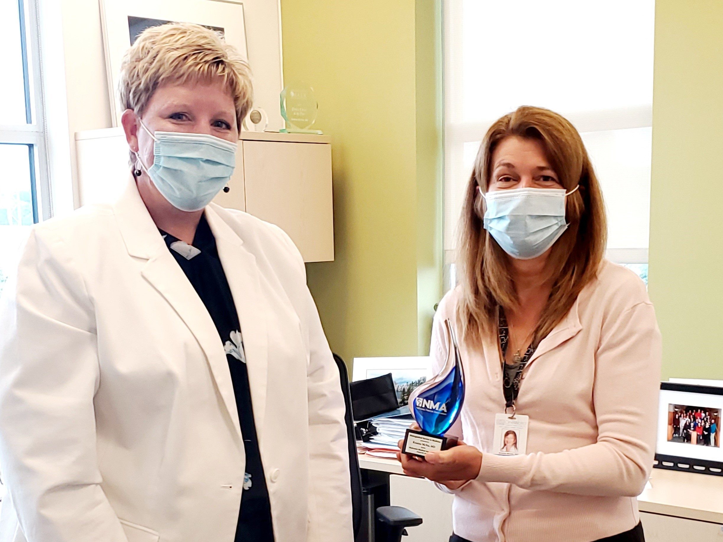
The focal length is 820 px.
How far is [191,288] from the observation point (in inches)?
56.4

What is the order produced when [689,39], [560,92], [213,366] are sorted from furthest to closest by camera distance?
[560,92]
[689,39]
[213,366]

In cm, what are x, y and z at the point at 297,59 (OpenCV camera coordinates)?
(-30, -99, 384)

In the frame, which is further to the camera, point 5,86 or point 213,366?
point 5,86

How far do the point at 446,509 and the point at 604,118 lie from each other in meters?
1.58

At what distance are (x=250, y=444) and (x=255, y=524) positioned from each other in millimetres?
140

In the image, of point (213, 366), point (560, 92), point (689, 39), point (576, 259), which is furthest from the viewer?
point (560, 92)

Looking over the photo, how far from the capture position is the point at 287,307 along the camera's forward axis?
1.56 metres

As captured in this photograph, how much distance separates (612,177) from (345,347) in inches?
54.9

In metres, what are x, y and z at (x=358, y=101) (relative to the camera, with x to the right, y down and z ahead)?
(-0.01, -0.75, 3.62)

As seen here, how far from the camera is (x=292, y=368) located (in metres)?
1.50

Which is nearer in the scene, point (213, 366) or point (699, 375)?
point (213, 366)

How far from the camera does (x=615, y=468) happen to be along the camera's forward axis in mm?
1434

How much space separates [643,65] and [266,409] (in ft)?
7.41

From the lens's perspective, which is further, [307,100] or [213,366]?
[307,100]

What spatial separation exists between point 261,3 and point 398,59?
0.79 metres

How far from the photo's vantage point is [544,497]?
151cm

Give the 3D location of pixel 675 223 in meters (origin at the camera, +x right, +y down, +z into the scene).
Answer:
(1.07, -0.16, 2.81)

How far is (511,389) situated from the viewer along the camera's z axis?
5.04 feet

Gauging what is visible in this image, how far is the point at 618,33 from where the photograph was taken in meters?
3.11

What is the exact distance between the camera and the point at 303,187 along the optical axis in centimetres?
350

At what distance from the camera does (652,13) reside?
3.02 m

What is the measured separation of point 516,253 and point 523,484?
0.47 m
